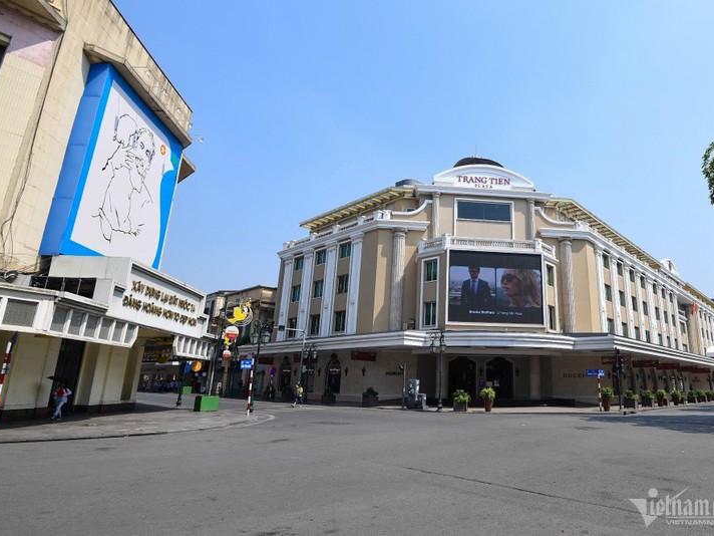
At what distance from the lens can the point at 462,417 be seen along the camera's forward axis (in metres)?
23.5

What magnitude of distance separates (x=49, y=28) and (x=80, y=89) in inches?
87.0

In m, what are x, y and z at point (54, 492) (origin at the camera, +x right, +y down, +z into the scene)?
(-4.38, 3.25, 6.42)

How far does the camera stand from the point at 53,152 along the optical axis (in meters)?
15.9

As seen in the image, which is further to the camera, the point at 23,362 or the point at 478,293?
the point at 478,293

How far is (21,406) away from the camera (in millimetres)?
15452

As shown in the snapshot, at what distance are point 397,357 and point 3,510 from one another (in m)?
33.4

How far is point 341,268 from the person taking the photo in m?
43.6

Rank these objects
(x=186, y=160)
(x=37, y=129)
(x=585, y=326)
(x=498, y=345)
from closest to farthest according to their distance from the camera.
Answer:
(x=37, y=129) → (x=186, y=160) → (x=498, y=345) → (x=585, y=326)

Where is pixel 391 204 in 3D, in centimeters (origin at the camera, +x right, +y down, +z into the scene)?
(344, -633, 4487)

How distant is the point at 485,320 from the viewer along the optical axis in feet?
114

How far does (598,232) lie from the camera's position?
47.2 meters

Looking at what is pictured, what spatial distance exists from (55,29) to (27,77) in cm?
235

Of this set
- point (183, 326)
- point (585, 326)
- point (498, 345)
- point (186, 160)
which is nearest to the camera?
point (183, 326)

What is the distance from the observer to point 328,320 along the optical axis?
42.8m

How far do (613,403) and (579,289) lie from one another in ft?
32.4

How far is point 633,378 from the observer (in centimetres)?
4249

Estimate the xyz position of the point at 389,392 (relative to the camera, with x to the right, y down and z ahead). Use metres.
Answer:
(2.66, 10.22, 36.88)

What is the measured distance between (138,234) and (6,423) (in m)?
9.87

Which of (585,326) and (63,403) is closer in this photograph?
(63,403)

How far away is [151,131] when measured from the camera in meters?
22.4

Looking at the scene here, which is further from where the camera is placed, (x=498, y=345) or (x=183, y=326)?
(x=498, y=345)

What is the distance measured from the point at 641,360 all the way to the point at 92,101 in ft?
146
